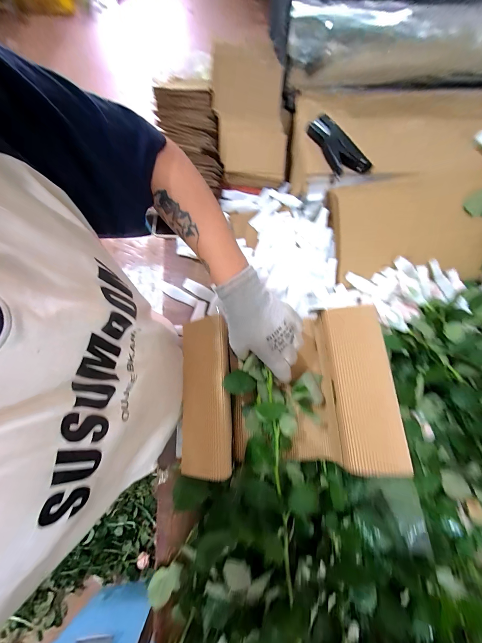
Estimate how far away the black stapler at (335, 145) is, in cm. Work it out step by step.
Edges: (315, 118), (364, 174)
Physical span ≈ 15.3 cm
Span in the image = sqrt((364 - 315)^2 + (174 - 118)^2) = 74 px
Focal length ≈ 250 px
Distance from the camera = focal length * physical span / span in the image = 250 * 15.3 / 74 = 51.7 cm
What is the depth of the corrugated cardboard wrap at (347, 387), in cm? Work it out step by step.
Edges: (182, 398), (397, 398)
Physical span ≈ 30.2 cm
Span in the image = 397 - 182 = 215 px
Distance from the camera = focal length * physical span / span in the image = 250 * 30.2 / 215 = 35.1 cm
